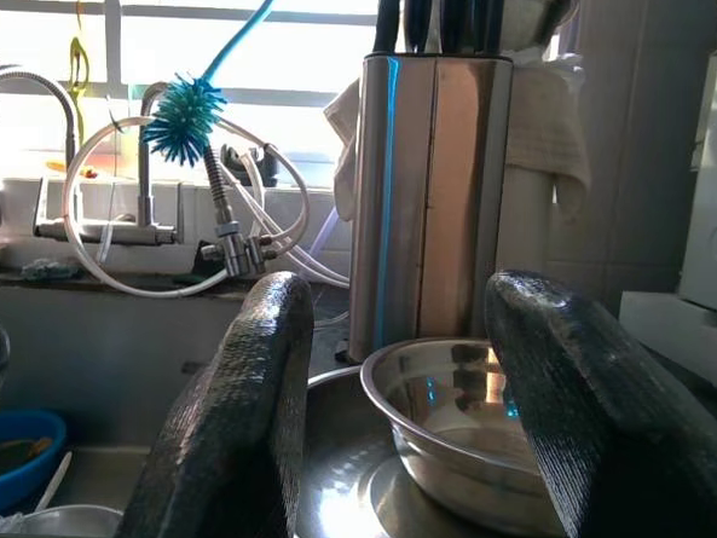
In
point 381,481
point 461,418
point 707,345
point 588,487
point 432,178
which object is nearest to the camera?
point 588,487

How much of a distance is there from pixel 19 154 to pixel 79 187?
145 millimetres

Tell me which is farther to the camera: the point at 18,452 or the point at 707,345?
the point at 18,452

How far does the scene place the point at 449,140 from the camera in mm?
337

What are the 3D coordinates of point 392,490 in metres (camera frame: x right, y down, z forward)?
(0.016, 0.107, 0.234)

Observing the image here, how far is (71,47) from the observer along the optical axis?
24.55 inches

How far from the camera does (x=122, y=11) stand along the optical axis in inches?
24.36

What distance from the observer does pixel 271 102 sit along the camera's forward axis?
0.645m

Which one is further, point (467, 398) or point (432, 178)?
point (432, 178)

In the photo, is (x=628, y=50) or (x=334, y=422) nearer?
(x=334, y=422)

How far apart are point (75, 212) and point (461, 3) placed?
521 millimetres

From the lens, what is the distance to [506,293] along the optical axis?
9.2cm

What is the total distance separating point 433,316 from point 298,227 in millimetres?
211

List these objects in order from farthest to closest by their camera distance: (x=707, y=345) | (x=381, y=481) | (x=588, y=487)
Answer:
(x=707, y=345), (x=381, y=481), (x=588, y=487)

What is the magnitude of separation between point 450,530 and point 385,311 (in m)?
0.172

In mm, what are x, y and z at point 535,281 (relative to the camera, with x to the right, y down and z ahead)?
(33, 2, 90)

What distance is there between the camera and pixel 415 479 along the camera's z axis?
9.18 inches

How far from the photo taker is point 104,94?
640 mm

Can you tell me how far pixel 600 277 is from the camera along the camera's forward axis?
26.62 inches

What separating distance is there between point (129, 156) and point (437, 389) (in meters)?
0.529

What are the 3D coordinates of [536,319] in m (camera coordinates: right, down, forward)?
(0.029, 0.008, 0.078)

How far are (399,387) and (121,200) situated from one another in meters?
0.516

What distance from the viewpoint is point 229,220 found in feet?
1.554
